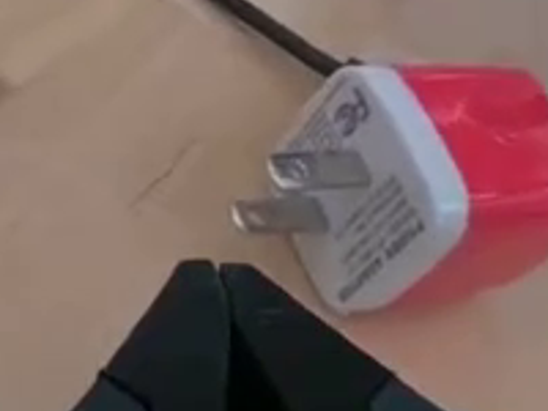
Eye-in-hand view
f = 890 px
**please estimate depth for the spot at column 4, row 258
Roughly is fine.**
Roughly 5 in from the viewpoint.

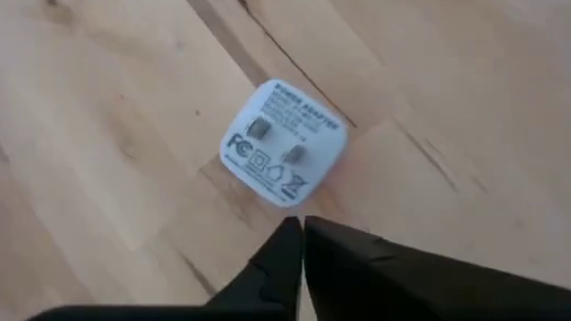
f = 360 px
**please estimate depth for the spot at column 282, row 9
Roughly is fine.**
Roughly 6 in from the viewpoint.

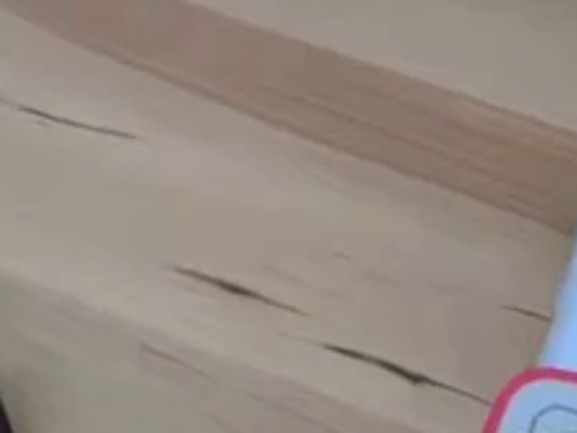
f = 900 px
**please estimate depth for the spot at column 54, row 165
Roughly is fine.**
Roughly 7 in from the viewpoint.

